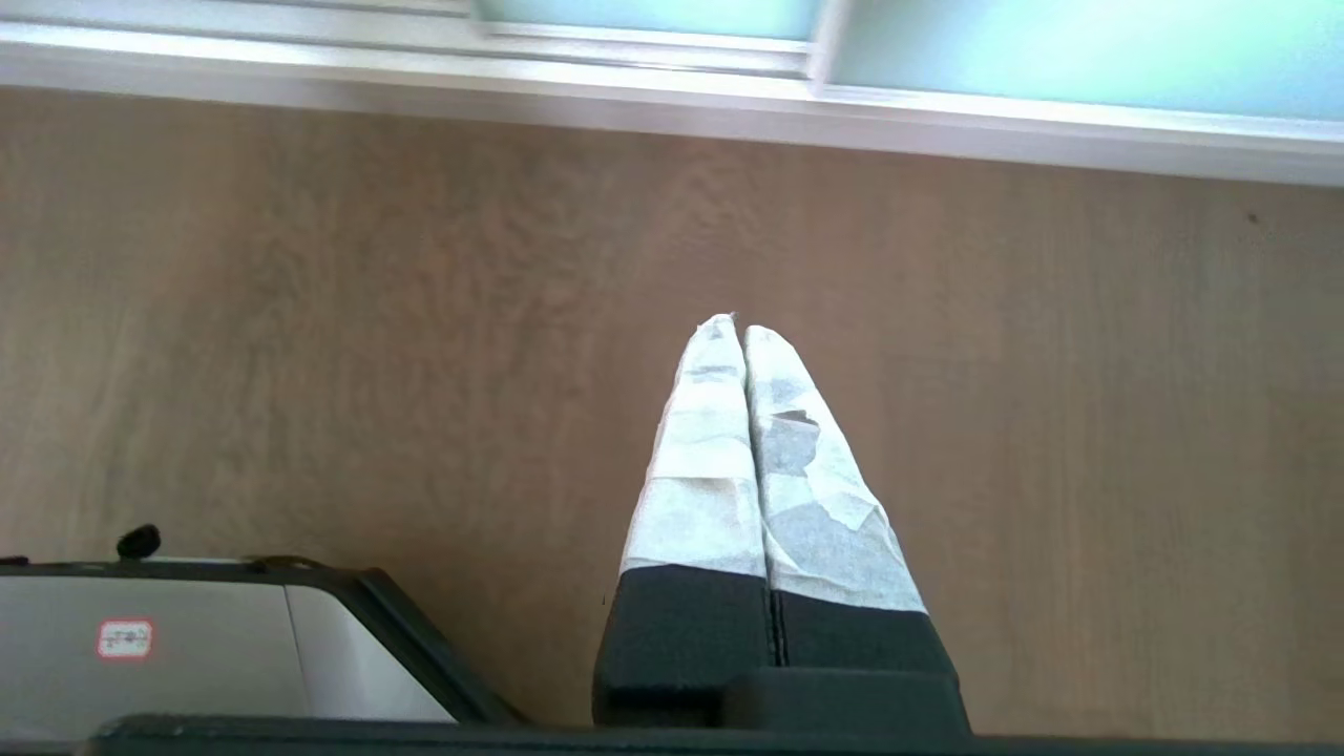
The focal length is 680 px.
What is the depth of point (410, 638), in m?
0.43
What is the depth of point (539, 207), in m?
0.70
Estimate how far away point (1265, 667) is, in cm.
62.6
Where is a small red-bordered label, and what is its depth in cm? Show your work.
Pixel: (123, 633)
Edges: (98, 639), (152, 639)
Size in the image = 152 - 98 = 54 px
Physical size ≈ 3.1 cm
Depth = focal length × physical size / size in the image = 680 × 3.1 / 54 = 39.0 cm
